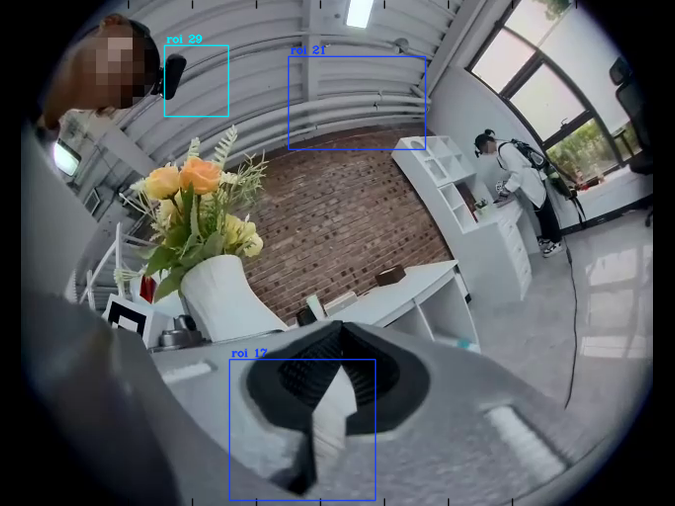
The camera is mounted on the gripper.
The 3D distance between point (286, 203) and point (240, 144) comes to 0.82 m.
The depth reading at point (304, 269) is 1.26 m.
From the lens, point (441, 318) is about 1.05 m away.
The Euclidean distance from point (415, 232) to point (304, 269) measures 1.17 m.
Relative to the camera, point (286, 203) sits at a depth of 1.36 m.
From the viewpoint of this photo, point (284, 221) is 1.32 m away.
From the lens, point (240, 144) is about 1.17 m away.
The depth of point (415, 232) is 1.47 m.
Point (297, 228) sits 1.32 m from the camera.
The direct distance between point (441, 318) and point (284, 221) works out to 1.63 m.
